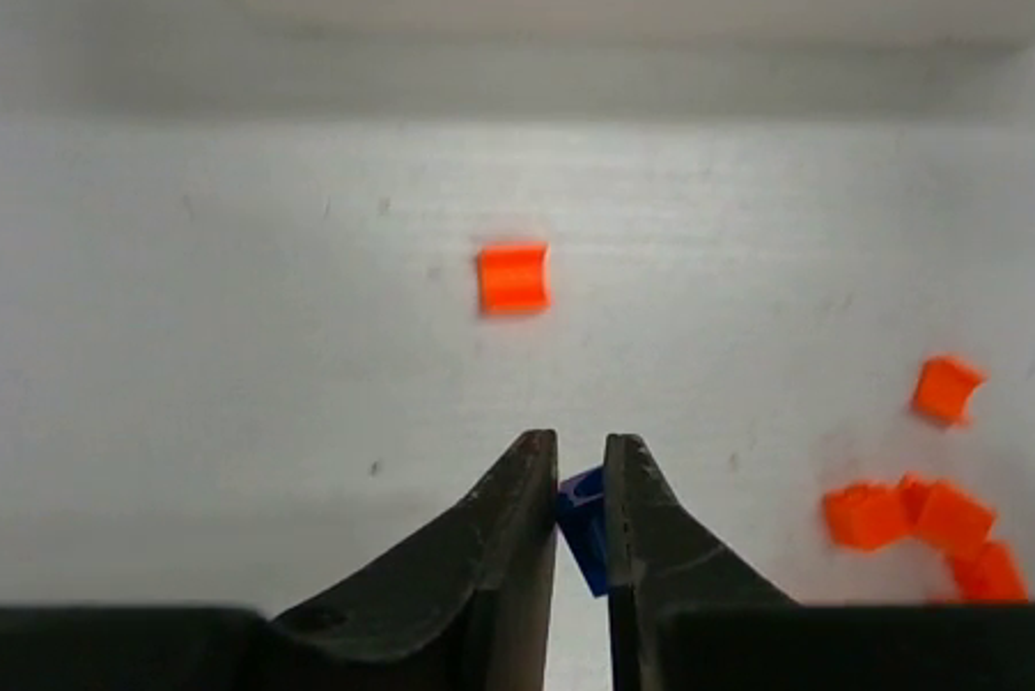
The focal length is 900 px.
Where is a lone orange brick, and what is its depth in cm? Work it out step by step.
Location: (512, 278)
Endpoints: (510, 239), (515, 315)
Span in pixels = sqrt((515 - 510)**2 + (315 - 239)**2) = 76 px
Physical span ~ 1.9 cm
Distance = focal length * physical span / span in pixels = 900 * 1.9 / 76 = 22.5 cm
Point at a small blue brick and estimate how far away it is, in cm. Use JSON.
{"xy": [581, 522], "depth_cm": 14.4}
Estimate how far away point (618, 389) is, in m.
0.23
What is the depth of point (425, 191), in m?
0.22
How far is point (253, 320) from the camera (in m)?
0.21
